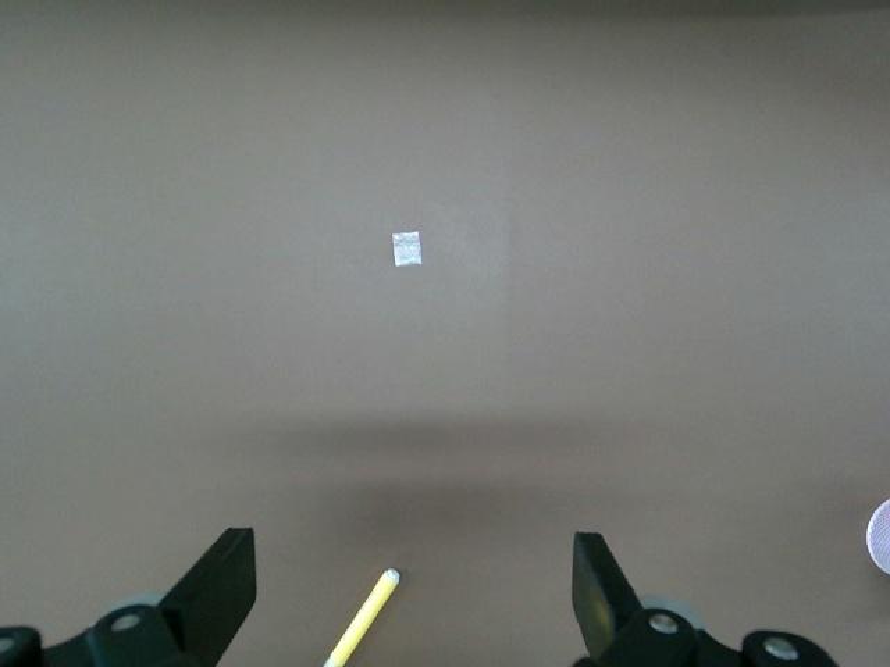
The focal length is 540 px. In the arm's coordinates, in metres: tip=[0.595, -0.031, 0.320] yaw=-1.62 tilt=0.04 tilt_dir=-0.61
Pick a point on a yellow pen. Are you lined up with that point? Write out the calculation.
Yellow pen: pixel (387, 582)
Spot straight below the gripper: (431, 388)
Error right in the image ≈ -0.043 m
Error up in the image ≈ -0.175 m
Image right, in the arm's axes = (cos(yaw), sin(yaw)) = (cos(-1.62), sin(-1.62)) = (-0.049, -0.999)
Image up, in the arm's axes = (-sin(yaw), cos(yaw)) = (0.999, -0.049)
Move = error right × image right + error up × image up = -0.043 × (-0.049, -0.999) + (-0.175) × (0.999, -0.049) = (-0.173, 0.052) m
Target = tip + move = (0.595, -0.031) + (-0.173, 0.052) = (0.422, 0.021) m
Distance to move = √((-0.173)² + 0.052²) = 0.181 m
Lined up (within 0.02 m)? 0.181 ≥ 0.02, so no
